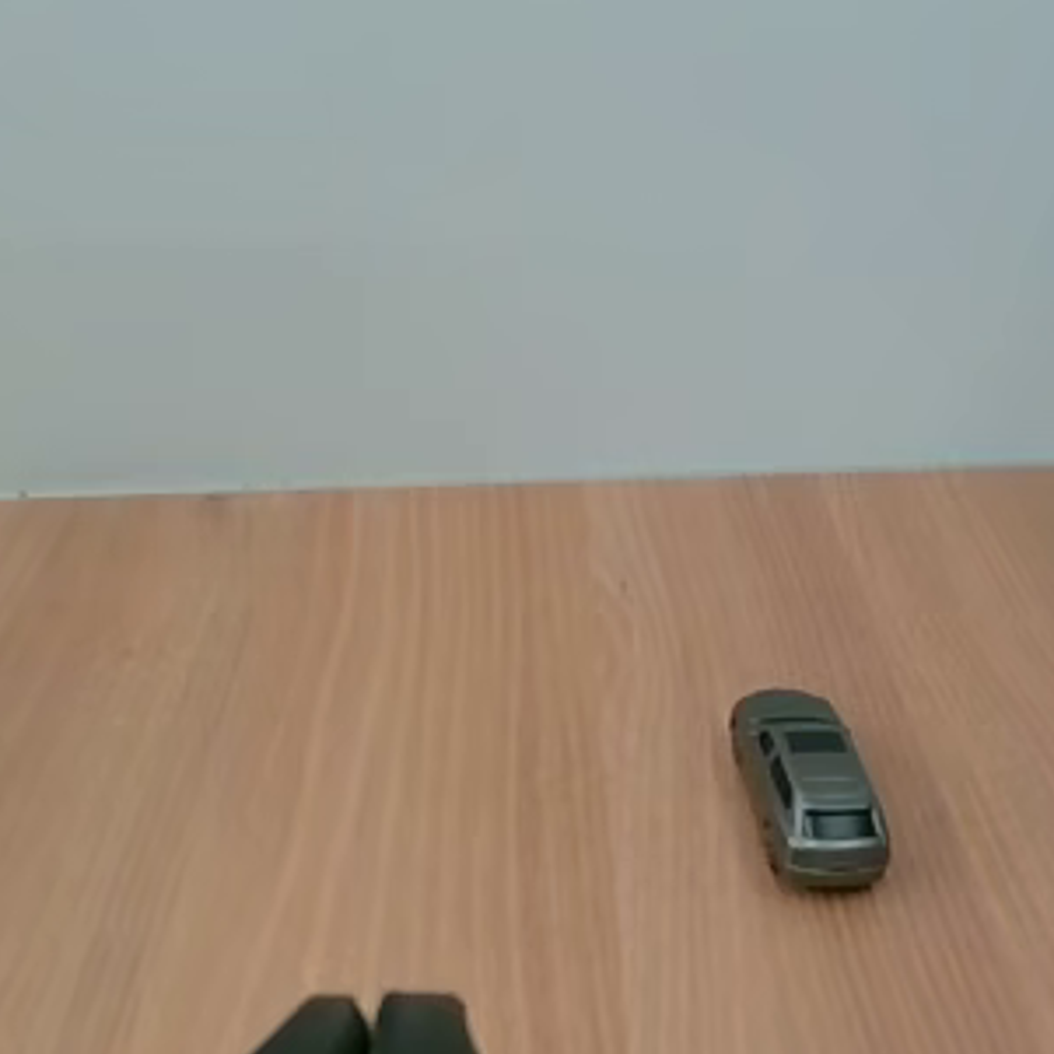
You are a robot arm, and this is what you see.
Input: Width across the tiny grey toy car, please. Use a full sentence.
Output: Measured across, the tiny grey toy car comes to 2.6 cm.
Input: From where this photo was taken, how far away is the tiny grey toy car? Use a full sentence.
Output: The distance from the camera to the tiny grey toy car is 32.0 cm.
